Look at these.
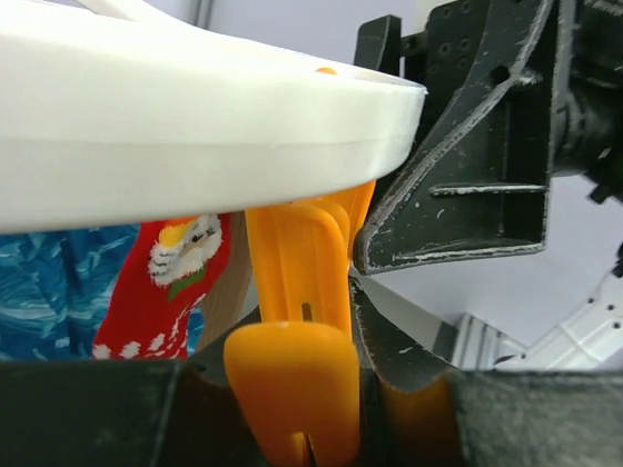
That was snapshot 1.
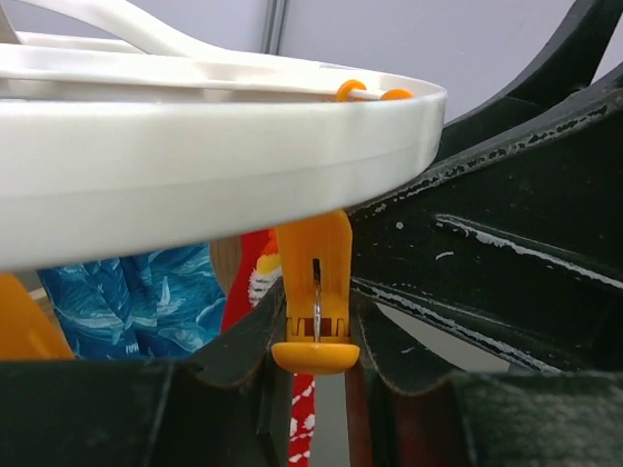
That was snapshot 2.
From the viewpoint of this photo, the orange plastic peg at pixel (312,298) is 0.102 meters away.
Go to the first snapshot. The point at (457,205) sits 0.150 meters from the camera.
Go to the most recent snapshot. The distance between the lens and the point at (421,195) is 0.099 meters.
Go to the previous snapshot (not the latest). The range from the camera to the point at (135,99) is 0.047 meters.
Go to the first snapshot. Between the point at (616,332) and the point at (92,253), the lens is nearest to the point at (92,253).
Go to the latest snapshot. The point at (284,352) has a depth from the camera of 0.084 meters.
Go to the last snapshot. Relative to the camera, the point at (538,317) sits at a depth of 0.099 meters.
